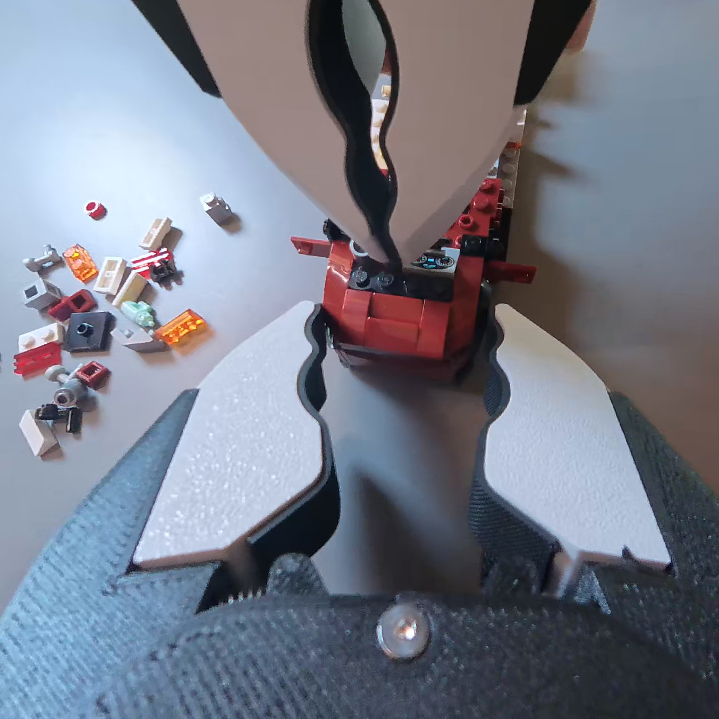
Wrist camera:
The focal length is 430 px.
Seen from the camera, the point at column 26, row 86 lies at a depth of 25 centimeters.
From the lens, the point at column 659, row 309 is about 15 centimeters away.
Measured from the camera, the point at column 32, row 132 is 24 centimeters away.
